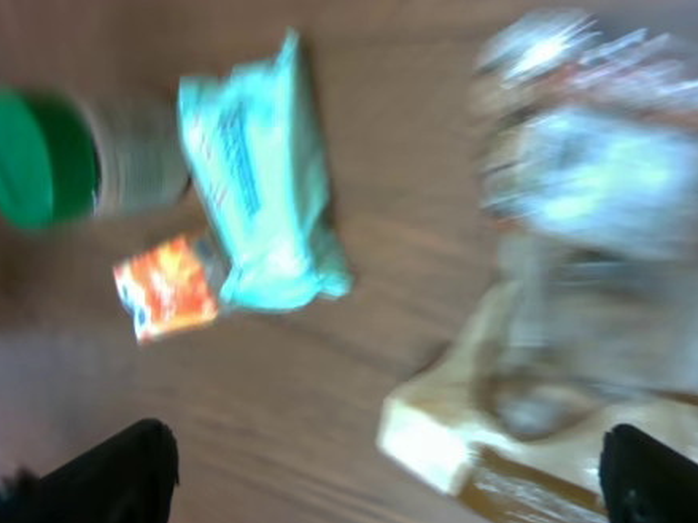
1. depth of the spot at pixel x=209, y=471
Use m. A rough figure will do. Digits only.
0.38
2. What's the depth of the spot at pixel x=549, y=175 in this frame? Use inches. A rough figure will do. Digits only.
8
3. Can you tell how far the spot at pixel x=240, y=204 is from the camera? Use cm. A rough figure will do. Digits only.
26
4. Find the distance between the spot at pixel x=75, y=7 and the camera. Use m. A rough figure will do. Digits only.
0.34
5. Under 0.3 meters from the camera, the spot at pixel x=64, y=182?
Yes
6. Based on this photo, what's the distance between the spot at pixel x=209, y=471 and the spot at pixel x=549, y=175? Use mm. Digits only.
318
